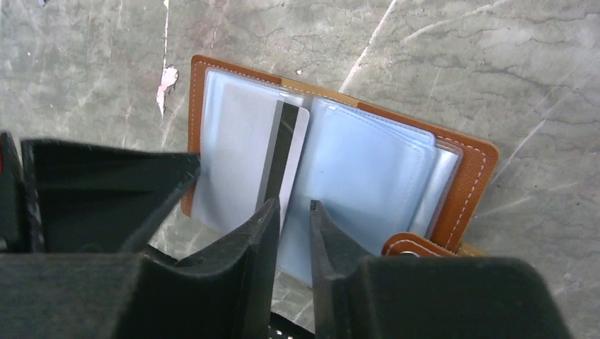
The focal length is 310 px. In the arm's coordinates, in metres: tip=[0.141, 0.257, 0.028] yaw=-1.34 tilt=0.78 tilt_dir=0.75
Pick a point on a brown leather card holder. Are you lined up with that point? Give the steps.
Brown leather card holder: pixel (463, 185)
Spot straight below the gripper: (304, 199)
Gap right in the image: about 0.073 m
Gap up in the image: about 0.016 m
Image right, in the arm's axes = (cos(yaw), sin(yaw)) = (cos(-1.34), sin(-1.34)) = (0.229, -0.973)
Image up, in the arm's axes = (-sin(yaw), cos(yaw)) = (0.973, 0.229)
Move = gap right * image right + gap up * image up = 0.073 * (0.229, -0.973) + 0.016 * (0.973, 0.229) = (0.032, -0.067) m
Goal = tip + move = (0.141, 0.257) + (0.032, -0.067) = (0.173, 0.190) m
Length of the move = sqrt(0.032^2 + (-0.067)^2) = 0.074 m
Lined up (within 0.02 m)? 0.074 >= 0.02, so no
